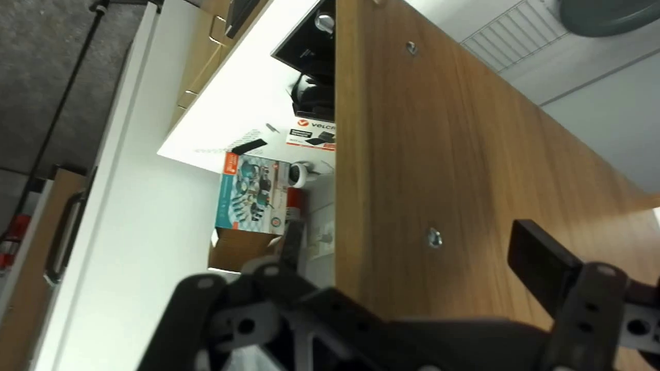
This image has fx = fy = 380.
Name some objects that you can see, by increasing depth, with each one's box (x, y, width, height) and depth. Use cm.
wooden cabinet panel: [335, 0, 325, 328]; 18.5 cm
wooden cabinet panel: [184, 45, 46, 63]; 112.1 cm
brown cardboard box: [208, 228, 69, 44]; 127.2 cm
wooden drawer cabinet: [171, 0, 96, 127]; 129.2 cm

